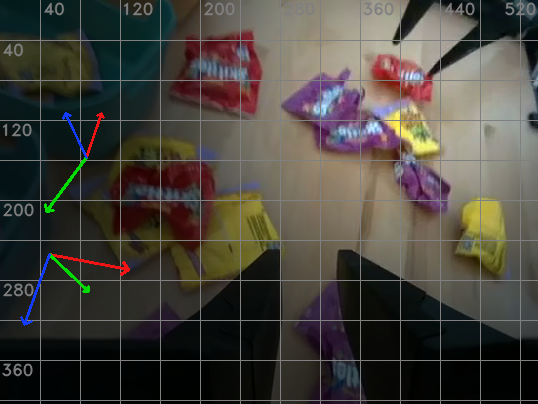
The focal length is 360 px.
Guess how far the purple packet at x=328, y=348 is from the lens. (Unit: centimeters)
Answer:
Somewhere near 24.9 centimeters.
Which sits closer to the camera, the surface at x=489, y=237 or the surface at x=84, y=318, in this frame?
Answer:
The closer one is the surface at x=84, y=318.
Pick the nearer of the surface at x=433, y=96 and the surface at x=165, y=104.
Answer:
It looks like the surface at x=165, y=104 is nearer.
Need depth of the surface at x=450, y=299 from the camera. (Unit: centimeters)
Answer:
It's about 31.1 centimeters away.
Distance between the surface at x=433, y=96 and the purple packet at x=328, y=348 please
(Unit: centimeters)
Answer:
They're about 35.1 centimeters apart.
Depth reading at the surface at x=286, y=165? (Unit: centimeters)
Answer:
33.7 centimeters.
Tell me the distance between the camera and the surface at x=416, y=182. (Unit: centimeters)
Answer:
It's 35.0 centimeters away.
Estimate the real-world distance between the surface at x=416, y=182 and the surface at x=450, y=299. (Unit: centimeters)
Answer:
About 11.2 centimeters.
